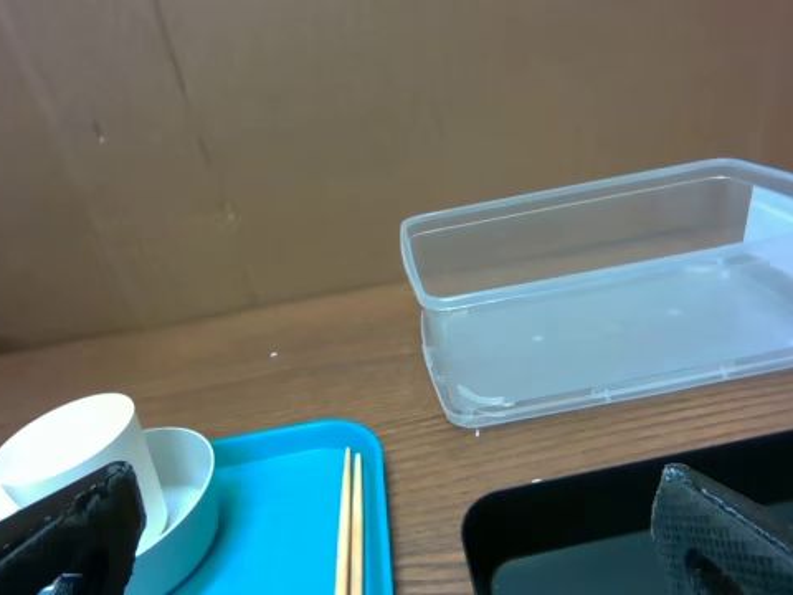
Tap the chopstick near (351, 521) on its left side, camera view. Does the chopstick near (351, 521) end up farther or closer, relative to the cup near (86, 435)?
farther

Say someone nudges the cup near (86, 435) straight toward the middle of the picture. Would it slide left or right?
right

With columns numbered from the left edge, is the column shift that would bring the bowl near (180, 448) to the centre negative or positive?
positive

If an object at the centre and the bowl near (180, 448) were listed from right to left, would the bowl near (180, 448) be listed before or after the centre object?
after

